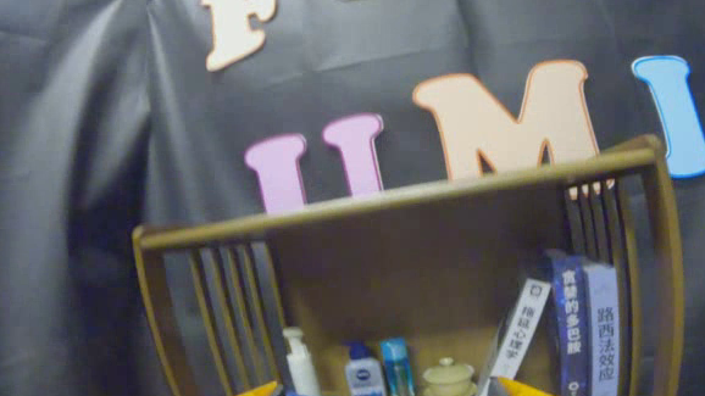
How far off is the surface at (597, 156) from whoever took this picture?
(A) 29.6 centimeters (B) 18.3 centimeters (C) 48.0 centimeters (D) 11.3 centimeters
A
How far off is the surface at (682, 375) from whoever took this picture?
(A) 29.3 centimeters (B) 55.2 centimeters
B
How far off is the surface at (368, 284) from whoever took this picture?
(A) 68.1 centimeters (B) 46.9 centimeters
A
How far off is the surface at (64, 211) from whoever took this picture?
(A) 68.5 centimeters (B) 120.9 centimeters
A
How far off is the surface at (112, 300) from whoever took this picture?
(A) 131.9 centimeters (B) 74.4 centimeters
B
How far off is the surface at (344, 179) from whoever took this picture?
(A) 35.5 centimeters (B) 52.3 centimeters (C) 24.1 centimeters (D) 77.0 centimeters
D
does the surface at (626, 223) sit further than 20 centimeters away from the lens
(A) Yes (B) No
A
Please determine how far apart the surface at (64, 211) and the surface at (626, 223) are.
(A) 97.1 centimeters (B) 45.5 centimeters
A
